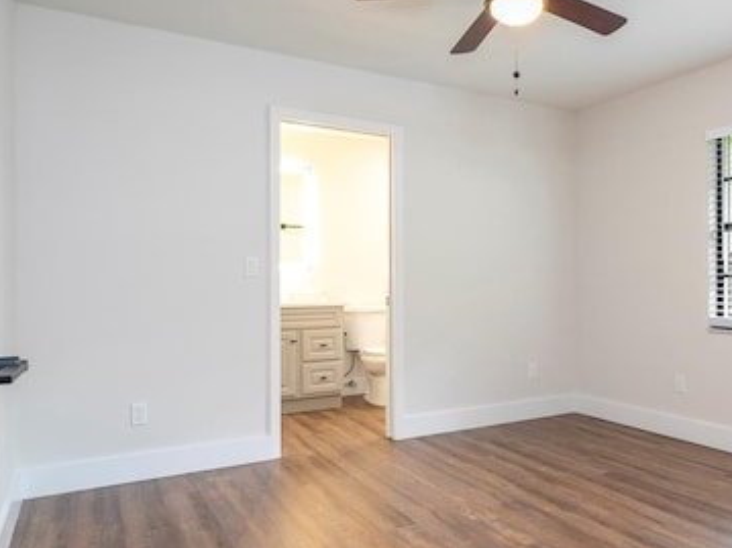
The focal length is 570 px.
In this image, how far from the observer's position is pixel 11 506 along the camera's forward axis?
2.88 metres

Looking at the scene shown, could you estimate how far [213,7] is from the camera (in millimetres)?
3112

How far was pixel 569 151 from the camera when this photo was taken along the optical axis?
4.66 meters

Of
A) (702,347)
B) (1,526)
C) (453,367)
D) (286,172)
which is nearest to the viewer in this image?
(1,526)

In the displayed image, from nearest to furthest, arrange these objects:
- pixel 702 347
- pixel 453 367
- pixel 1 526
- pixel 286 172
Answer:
pixel 1 526 < pixel 702 347 < pixel 453 367 < pixel 286 172

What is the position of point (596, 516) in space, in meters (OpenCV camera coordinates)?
(1.06, 1.12, 2.51)

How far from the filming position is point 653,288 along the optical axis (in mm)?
3912

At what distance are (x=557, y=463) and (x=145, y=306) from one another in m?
2.54

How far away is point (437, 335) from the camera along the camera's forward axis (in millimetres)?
4146

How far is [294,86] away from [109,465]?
2445 mm

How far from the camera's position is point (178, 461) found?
3419 millimetres

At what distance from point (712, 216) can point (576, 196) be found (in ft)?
4.21

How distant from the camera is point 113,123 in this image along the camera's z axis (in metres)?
3.37

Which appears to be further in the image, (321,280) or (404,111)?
(321,280)

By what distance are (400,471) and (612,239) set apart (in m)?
2.43

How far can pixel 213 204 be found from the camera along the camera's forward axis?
3.55m

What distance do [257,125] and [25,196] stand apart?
4.17ft

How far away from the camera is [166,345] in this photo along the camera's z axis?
3435mm

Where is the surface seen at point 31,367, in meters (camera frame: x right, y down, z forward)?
(-1.67, 0.48, 3.19)

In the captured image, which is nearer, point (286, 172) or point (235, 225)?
point (235, 225)

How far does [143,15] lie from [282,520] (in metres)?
2.68

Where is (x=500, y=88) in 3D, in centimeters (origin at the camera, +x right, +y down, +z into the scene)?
(101, -137, 417)
